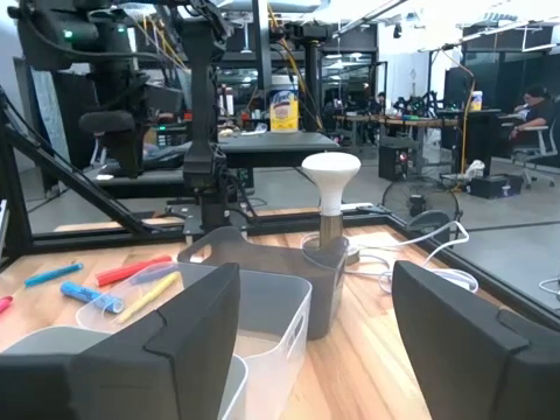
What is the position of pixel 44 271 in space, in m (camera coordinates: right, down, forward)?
(-0.392, 0.102, 0.626)

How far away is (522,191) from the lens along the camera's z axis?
14.283ft

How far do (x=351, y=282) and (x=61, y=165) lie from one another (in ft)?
1.80

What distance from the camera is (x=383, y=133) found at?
5391mm

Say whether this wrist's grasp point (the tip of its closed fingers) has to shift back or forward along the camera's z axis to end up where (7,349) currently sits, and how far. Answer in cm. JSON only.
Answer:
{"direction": "forward", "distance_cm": 18.7}

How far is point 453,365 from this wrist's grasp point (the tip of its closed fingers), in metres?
0.04

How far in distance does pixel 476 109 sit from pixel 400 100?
1.10 m

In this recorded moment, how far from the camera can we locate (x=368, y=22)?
16.454 feet

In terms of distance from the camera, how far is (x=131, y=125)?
1.515 ft

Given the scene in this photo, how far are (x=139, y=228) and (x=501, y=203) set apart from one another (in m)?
4.13

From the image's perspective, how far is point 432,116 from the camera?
197.24 inches

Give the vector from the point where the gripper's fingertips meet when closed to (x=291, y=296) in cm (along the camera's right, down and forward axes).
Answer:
(0.1, 7.4, 29.6)

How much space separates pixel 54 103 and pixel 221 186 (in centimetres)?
512.3

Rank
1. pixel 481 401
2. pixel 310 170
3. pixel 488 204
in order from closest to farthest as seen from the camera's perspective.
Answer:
pixel 481 401
pixel 310 170
pixel 488 204

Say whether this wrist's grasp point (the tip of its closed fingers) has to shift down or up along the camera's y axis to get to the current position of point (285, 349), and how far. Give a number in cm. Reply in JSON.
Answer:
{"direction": "down", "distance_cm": 9.9}

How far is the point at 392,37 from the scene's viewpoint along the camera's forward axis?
5.11 meters

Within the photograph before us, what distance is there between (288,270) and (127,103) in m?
0.31

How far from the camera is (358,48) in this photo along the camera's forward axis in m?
5.23

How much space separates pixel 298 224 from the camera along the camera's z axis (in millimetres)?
792

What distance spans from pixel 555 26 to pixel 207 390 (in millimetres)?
6244

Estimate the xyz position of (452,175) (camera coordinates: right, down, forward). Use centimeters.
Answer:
(203.5, -40.7, 442.2)

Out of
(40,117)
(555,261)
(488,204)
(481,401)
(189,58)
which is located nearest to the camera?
(481,401)

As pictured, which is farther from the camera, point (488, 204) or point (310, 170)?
point (488, 204)

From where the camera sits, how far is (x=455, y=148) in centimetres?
459.2

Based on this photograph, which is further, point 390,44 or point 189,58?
point 390,44

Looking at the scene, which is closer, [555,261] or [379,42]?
[555,261]

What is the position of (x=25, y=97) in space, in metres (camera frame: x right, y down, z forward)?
(-3.111, -1.376, 4.592)
